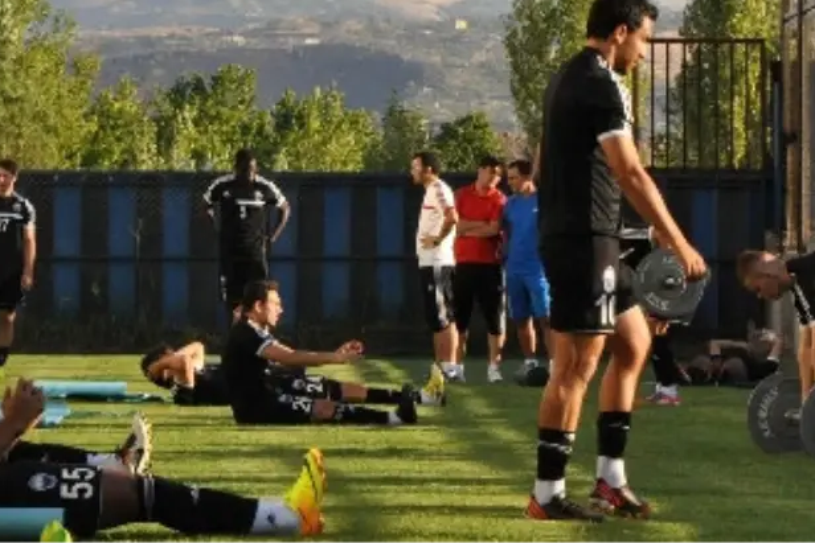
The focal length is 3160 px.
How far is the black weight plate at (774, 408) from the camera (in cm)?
1525.0
